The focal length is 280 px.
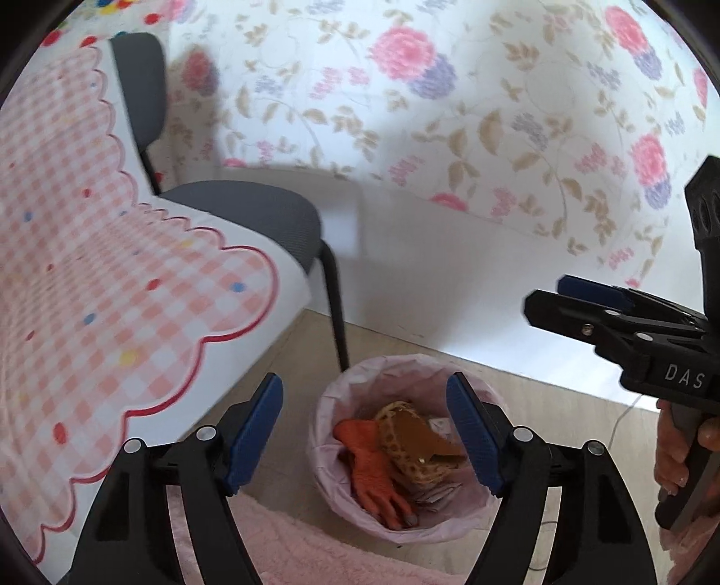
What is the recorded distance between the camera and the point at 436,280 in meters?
0.601

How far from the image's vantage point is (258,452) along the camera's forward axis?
3.08 inches

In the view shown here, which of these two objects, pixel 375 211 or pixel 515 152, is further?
pixel 375 211

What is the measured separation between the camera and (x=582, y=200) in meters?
0.366

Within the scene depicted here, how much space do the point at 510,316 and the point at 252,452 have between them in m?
0.649

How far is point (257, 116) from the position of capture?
45.6 centimetres

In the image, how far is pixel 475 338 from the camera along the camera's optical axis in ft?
2.232

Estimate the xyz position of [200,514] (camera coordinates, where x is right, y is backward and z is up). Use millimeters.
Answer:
(-36, -41, -46)

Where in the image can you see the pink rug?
(314,553)

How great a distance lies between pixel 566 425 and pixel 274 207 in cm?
92.2

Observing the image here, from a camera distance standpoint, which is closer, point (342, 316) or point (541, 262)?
point (342, 316)

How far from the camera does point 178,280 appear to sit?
190 millimetres

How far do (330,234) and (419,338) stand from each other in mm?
366

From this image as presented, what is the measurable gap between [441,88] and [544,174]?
0.753 feet

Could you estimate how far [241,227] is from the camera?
24.3 centimetres

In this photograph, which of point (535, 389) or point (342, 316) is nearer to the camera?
point (342, 316)

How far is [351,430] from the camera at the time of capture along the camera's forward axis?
378 millimetres

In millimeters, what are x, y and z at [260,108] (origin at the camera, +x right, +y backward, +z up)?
(-213, -442, 414)
